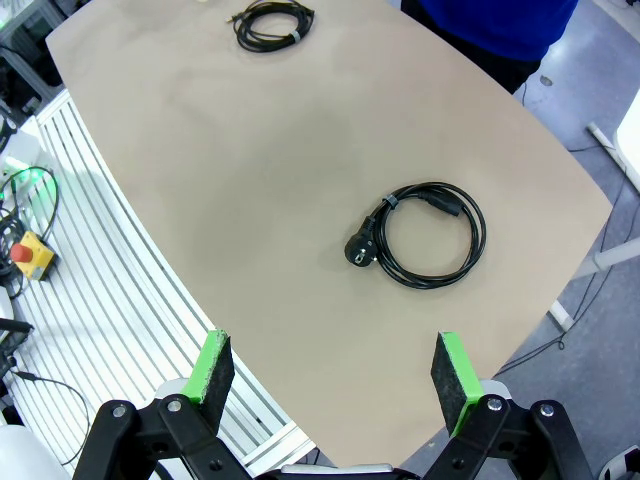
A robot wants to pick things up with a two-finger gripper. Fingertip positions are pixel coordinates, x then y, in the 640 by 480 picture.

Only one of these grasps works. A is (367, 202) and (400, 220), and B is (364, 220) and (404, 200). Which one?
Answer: A

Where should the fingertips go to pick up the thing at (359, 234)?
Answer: [[376, 196], [398, 216]]

